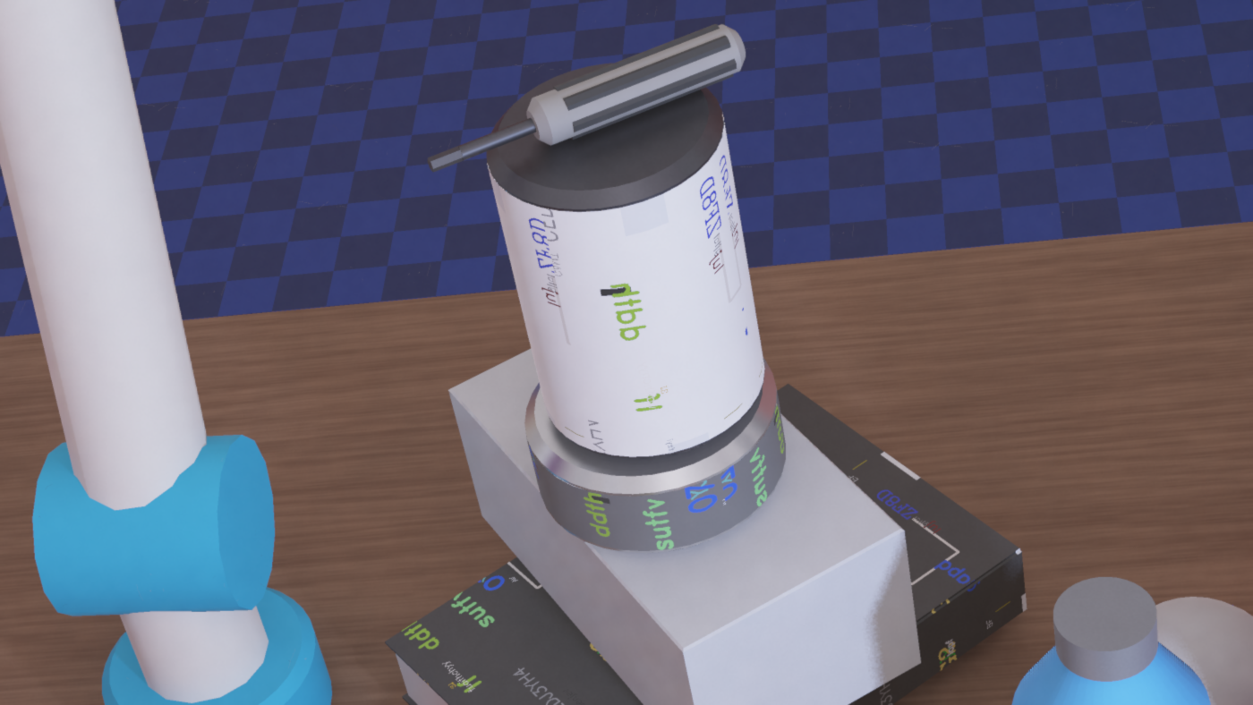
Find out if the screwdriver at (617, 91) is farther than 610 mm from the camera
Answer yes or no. Yes
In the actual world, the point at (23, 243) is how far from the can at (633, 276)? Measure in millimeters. 212 mm
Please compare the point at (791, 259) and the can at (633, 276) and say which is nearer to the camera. The can at (633, 276)
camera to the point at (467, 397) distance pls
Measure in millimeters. 950 mm
